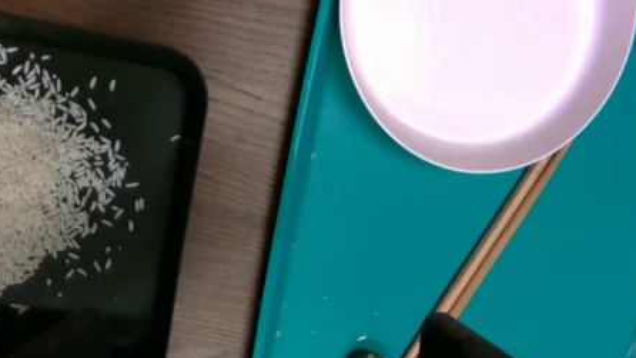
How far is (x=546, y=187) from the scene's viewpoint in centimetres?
32.9

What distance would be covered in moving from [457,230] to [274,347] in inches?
5.54

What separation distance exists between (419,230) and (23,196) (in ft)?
0.777

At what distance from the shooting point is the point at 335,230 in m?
0.293

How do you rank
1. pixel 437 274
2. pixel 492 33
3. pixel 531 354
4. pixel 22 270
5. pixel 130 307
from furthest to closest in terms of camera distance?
1. pixel 531 354
2. pixel 437 274
3. pixel 492 33
4. pixel 130 307
5. pixel 22 270

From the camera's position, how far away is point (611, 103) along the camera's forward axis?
331mm

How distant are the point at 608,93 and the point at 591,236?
10.3cm

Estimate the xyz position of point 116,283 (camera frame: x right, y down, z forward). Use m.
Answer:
(-0.118, 0.061, 0.260)

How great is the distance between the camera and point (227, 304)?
0.932 feet

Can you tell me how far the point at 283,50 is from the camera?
0.265 m

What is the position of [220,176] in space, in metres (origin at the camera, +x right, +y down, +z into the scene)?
(-0.058, -0.002, 0.268)

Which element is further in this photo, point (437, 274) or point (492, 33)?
point (437, 274)

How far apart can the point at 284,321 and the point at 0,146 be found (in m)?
0.193

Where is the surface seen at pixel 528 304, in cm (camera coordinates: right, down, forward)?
(14.6, 8.8, 34.3)

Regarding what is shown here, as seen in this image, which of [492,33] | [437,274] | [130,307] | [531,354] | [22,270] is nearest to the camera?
[22,270]

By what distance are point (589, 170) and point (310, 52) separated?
0.212 meters

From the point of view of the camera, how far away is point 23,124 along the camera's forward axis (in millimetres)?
227

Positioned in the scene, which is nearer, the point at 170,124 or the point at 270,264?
the point at 170,124

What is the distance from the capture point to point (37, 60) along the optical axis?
226 millimetres

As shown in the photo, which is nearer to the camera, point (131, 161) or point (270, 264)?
point (131, 161)

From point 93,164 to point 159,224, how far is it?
0.050 m

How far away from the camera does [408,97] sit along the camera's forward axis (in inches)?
11.24

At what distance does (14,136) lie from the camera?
0.226 meters
